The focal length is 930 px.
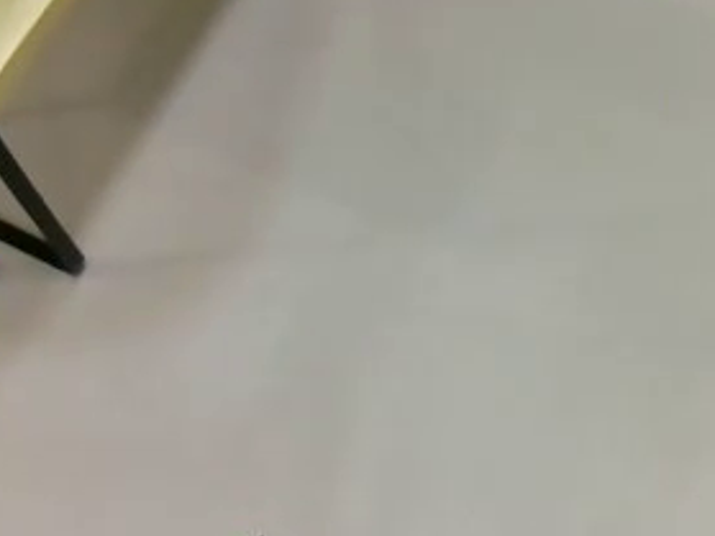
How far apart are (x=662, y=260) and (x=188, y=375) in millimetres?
266

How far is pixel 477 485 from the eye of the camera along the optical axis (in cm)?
45.7

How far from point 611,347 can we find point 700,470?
81 mm

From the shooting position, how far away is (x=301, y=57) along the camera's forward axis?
0.56 meters

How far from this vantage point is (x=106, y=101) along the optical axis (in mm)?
549

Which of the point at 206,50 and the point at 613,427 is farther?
the point at 206,50

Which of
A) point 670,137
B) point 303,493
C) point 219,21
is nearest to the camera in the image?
point 303,493

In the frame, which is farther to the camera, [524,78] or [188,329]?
[524,78]

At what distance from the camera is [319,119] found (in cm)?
53.8

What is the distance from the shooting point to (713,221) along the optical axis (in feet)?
1.66

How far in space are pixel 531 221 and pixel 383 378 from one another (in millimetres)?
121

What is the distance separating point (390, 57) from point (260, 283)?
16.1 centimetres

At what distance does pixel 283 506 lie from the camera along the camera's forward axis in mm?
456

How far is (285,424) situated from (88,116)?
22.4cm

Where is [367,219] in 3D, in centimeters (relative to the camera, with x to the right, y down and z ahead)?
(0.5, -2.7, 51.4)

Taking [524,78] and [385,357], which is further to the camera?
[524,78]

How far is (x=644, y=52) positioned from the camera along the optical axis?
552mm

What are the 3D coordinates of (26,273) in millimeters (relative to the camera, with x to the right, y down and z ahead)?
(-188, 3, 507)

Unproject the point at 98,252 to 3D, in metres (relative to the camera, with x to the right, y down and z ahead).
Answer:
(-0.146, -0.009, 0.511)

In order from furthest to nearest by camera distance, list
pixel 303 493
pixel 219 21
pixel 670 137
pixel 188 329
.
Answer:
pixel 219 21
pixel 670 137
pixel 188 329
pixel 303 493

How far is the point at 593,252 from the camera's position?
0.50 meters

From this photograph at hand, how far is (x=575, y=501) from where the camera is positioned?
1.481 feet

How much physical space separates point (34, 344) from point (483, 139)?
0.28 metres
